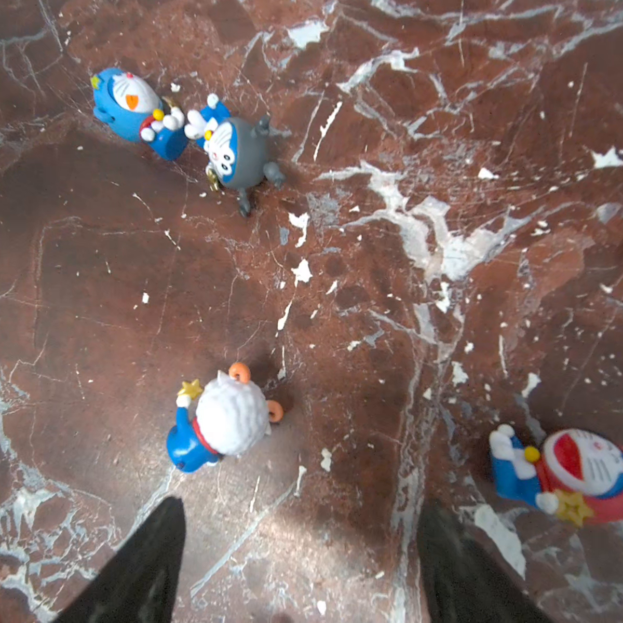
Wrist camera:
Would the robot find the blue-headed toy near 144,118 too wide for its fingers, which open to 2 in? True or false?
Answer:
False.
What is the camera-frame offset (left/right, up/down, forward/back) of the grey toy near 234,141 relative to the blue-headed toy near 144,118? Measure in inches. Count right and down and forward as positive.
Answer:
(1.9, 0.8, -0.8)
